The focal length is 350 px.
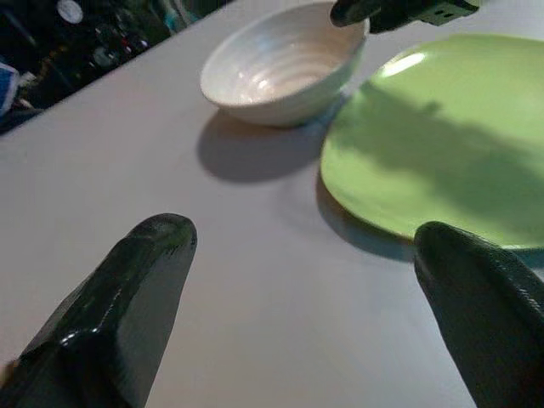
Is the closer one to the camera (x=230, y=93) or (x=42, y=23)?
(x=230, y=93)

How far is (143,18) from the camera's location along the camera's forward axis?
0.790 meters

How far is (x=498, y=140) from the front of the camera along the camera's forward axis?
0.240 meters

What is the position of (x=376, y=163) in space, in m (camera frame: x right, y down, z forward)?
(0.073, -0.028, 0.257)

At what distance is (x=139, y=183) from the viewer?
0.350 meters

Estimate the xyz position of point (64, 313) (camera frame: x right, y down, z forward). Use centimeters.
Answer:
(-3.7, 1.9, 5.9)

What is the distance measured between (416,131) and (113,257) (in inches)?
9.95

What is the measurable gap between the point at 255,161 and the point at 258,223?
0.071 m

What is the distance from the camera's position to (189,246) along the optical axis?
97mm

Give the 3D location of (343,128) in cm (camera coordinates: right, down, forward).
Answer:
(5.5, -6.1, 29.0)

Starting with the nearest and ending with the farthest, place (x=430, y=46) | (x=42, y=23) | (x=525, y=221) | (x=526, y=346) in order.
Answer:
1. (x=526, y=346)
2. (x=525, y=221)
3. (x=430, y=46)
4. (x=42, y=23)

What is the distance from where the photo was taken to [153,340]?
7.4 centimetres

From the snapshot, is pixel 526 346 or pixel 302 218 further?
pixel 302 218

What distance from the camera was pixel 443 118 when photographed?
270 millimetres

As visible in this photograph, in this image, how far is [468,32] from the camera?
333 mm

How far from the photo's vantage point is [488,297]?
0.223 feet

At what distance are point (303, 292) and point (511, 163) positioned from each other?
15.8 cm

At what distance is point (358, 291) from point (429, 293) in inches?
4.64

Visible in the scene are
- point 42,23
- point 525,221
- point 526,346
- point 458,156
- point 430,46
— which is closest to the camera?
point 526,346

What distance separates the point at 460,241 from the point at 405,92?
0.251m

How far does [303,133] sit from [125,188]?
189 millimetres

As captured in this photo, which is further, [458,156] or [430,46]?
[430,46]

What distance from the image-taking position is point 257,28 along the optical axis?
14.10 inches
